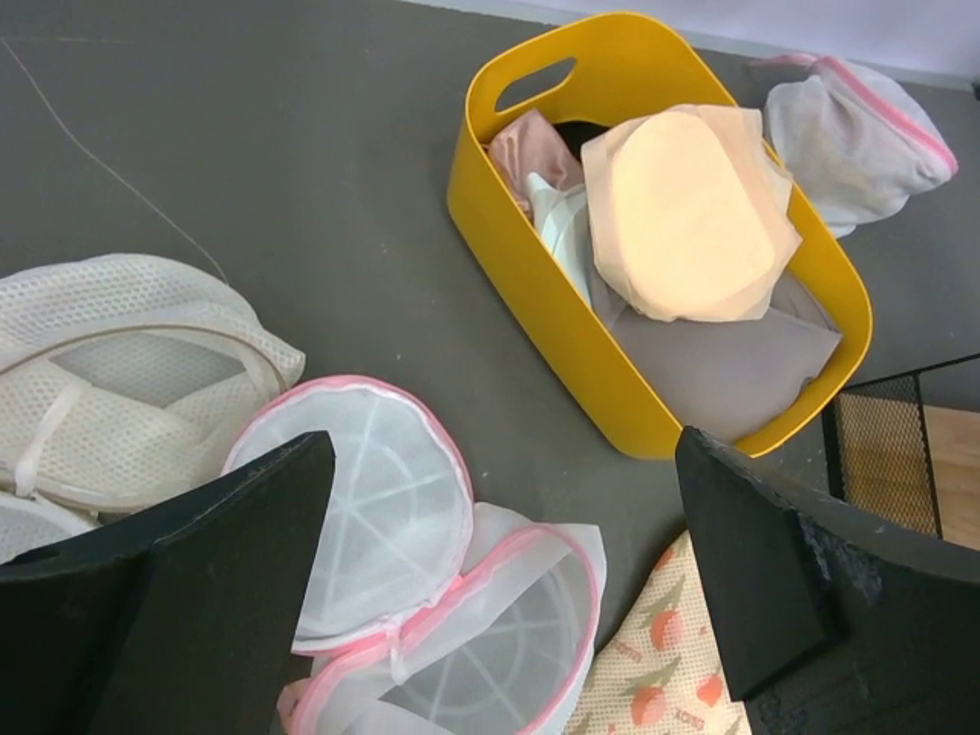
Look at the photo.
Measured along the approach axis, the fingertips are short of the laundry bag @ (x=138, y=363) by 15.8 centimetres.
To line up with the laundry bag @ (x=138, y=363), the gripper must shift left.
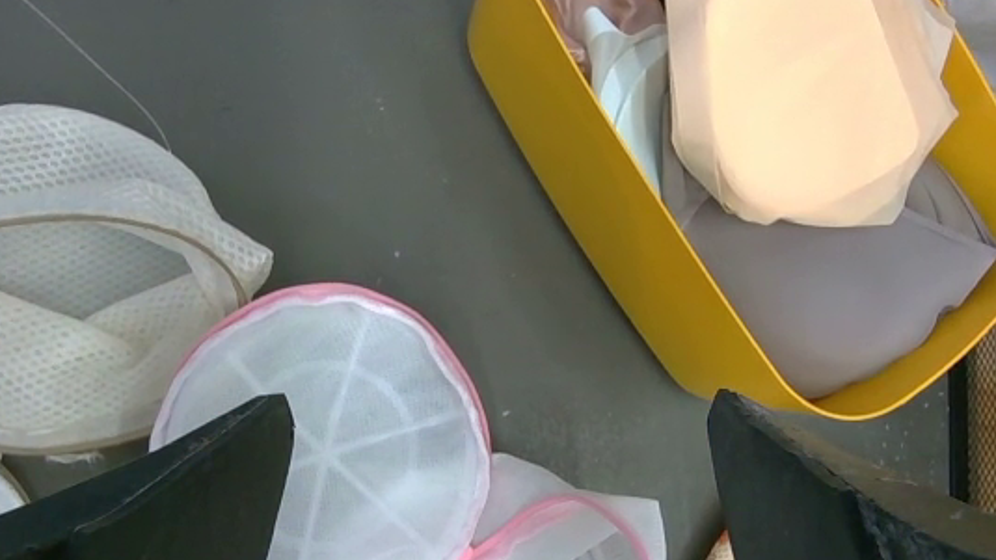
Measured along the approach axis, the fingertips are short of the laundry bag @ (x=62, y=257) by 15.7 centimetres.
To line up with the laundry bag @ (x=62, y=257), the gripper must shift left.
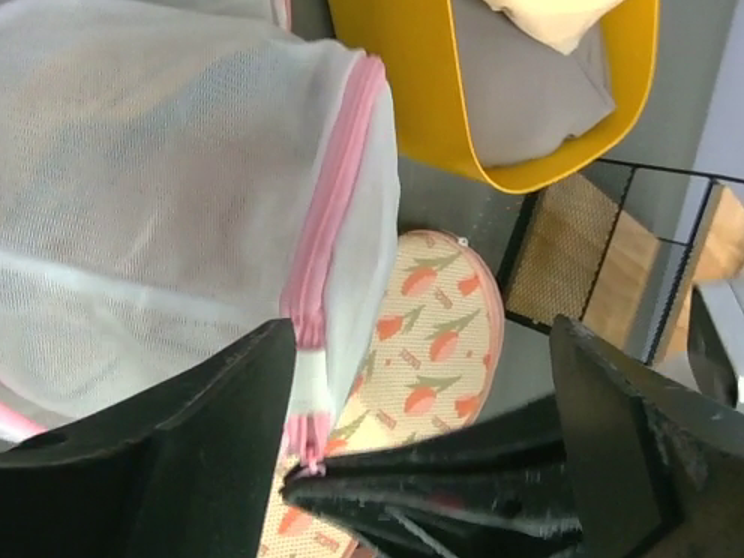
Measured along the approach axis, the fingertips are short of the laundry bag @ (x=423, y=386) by 13.6 centimetres.
